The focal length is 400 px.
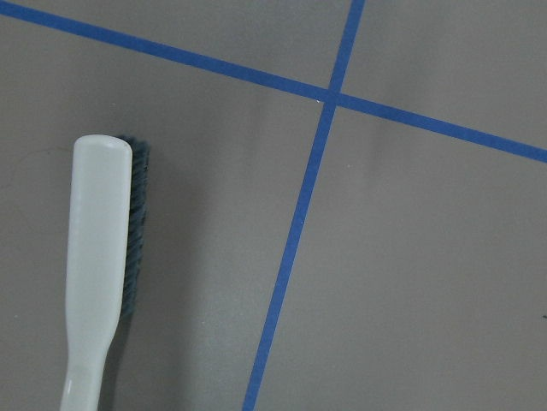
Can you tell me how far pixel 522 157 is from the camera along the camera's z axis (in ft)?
1.06

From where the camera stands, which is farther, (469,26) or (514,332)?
(514,332)

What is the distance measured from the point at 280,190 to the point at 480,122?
6.74 inches

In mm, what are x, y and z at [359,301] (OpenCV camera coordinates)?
(72, 82, 334)

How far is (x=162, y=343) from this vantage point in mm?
331

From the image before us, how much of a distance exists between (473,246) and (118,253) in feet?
0.93

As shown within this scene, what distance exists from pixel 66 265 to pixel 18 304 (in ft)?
0.17

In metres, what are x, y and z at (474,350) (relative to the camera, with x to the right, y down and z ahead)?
(0.174, 0.127, 0.342)

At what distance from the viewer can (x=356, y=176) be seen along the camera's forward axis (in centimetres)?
32.2

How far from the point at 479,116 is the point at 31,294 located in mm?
393

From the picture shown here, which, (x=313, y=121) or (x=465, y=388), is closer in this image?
(x=313, y=121)

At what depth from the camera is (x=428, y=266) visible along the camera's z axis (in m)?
0.33

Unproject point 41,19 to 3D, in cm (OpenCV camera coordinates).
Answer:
(-17.8, -14.1, 30.0)

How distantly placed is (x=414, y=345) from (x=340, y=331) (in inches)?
2.60

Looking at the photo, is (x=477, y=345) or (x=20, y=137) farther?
(x=477, y=345)

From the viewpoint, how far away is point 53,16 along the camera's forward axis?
30.0cm

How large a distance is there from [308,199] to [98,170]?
15.8 cm

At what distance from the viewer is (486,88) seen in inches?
12.48

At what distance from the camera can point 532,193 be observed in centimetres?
32.8

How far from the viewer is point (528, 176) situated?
1.072ft

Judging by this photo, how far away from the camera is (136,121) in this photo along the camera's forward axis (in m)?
0.31
